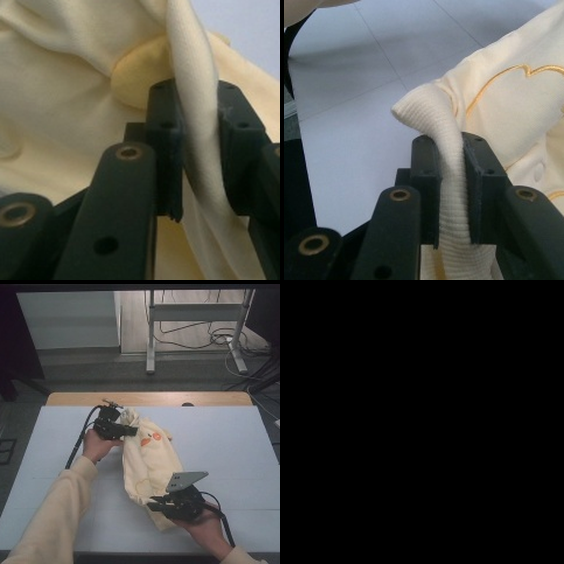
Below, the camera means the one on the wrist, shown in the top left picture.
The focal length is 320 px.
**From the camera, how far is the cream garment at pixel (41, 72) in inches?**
4.9 inches

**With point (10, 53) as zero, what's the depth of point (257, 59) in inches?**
4.5 inches

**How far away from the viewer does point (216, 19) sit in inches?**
9.4 inches

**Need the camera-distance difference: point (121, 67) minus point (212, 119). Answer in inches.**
1.0 inches

